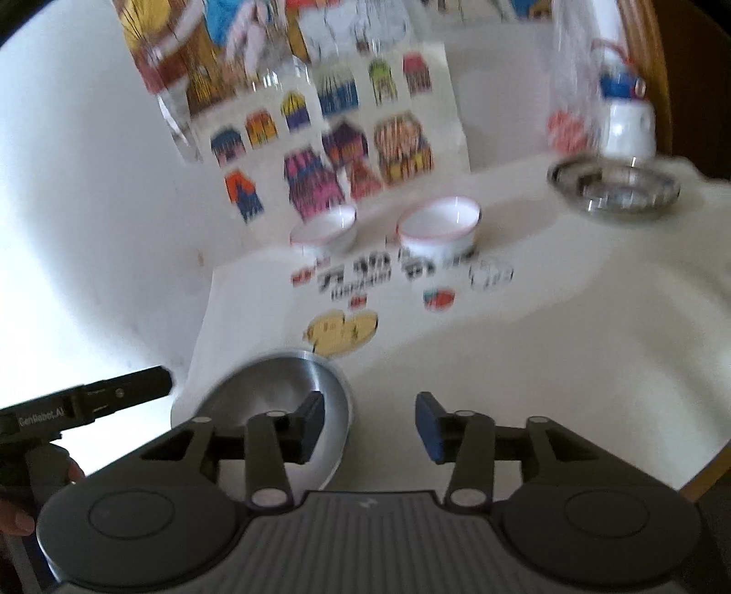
sensor-to-point (447, 335) distance (centimeters) = 25.9
point (390, 334) camera distance (centimeters) = 28.1
distance camera to point (455, 288) (centimeters) = 29.6
closer one (point (430, 166), point (519, 294)) = point (519, 294)
sensor-to-point (359, 130) distance (centimeters) = 42.4
